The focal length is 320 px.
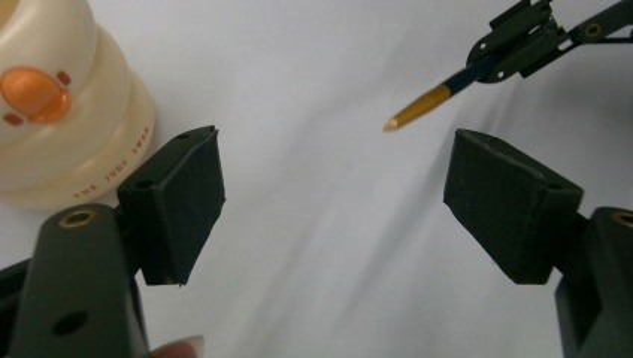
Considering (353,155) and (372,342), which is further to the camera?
(353,155)

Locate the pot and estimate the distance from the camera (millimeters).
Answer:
(60,112), 125 millimeters

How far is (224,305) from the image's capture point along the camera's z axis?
17.2cm

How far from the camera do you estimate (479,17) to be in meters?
0.269

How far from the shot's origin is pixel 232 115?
21.6 centimetres

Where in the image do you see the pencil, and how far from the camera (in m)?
(417,111), 0.154 m

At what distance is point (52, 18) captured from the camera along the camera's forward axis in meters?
0.121

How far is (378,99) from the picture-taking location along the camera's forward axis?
22.9 cm

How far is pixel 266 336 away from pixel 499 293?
133 millimetres

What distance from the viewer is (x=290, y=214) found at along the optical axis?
0.635ft

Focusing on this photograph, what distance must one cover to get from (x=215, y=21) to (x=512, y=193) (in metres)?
0.242

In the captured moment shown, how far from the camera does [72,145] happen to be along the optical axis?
0.145 m

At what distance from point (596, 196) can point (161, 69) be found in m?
0.309

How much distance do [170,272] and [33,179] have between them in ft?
0.386

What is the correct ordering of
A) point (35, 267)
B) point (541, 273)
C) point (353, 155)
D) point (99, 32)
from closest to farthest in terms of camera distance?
point (35, 267) → point (541, 273) → point (99, 32) → point (353, 155)

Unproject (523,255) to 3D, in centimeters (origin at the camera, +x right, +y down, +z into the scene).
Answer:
(5.2, 1.9, 8.0)

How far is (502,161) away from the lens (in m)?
0.085

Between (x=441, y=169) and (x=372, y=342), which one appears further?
(x=441, y=169)

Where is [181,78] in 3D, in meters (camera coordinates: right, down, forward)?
(-0.093, -0.070, 0.224)
